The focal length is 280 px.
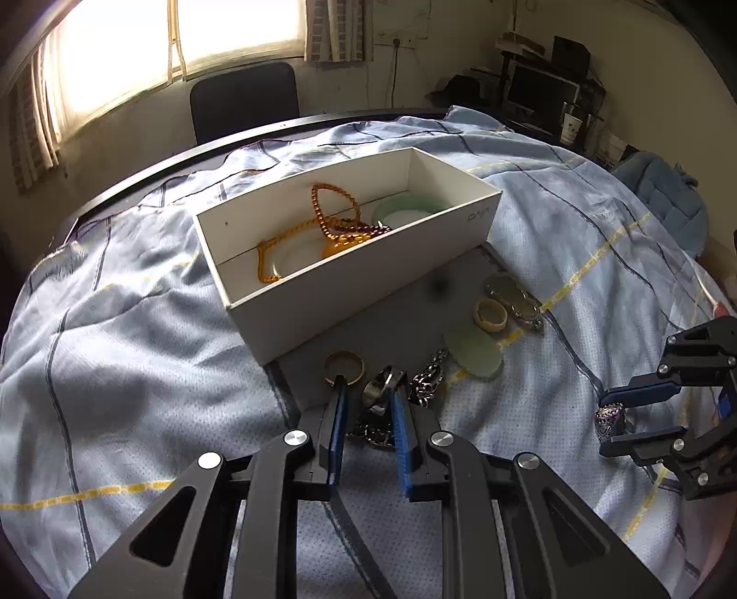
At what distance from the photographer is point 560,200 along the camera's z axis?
0.247 m

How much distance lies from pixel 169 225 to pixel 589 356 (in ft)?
1.147

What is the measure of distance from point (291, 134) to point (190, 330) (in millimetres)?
383

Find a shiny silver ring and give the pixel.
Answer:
(382, 392)

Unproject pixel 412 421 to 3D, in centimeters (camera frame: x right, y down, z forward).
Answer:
(1.4, 3.7, 9.2)

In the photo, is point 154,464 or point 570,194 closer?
point 154,464

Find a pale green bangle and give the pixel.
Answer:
[405, 208]

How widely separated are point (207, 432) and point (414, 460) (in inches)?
3.61

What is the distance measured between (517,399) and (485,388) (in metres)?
0.020

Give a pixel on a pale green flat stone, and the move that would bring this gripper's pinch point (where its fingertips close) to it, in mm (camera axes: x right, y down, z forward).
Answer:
(474, 353), offset (56, -14, 12)

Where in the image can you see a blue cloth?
(115, 369)

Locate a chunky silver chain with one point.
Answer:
(428,378)

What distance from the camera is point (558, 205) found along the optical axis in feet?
0.793

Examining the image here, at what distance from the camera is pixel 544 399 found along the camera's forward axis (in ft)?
0.417

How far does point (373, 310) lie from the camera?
0.159 meters

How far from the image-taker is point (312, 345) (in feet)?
0.473

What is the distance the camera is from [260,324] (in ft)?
0.375

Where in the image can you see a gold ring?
(345, 367)

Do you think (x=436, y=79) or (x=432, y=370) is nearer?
(x=432, y=370)

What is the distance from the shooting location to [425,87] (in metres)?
1.114

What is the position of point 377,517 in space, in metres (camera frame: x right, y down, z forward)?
(0.003, 0.084, 0.095)

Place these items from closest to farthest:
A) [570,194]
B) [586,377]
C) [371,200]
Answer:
1. [586,377]
2. [371,200]
3. [570,194]

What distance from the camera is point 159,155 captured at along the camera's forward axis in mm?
767
